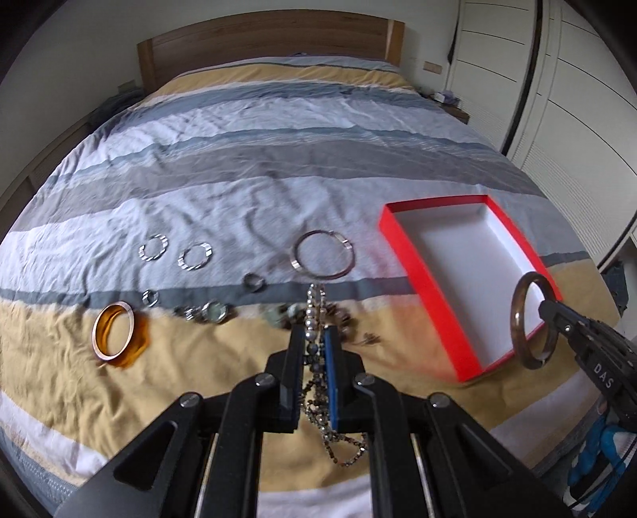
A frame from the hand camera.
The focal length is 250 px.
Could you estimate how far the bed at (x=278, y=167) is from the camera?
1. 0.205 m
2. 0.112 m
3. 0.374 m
3
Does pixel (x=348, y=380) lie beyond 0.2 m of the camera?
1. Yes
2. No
2
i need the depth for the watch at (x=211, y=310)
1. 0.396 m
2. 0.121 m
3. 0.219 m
3
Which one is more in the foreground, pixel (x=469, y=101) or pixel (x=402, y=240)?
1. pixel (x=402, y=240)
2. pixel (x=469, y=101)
1
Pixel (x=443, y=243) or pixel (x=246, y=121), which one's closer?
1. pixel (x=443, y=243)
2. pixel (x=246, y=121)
1
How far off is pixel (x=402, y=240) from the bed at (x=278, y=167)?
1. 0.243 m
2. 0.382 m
1
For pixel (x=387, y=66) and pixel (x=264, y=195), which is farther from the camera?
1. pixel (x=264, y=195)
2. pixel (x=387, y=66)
2
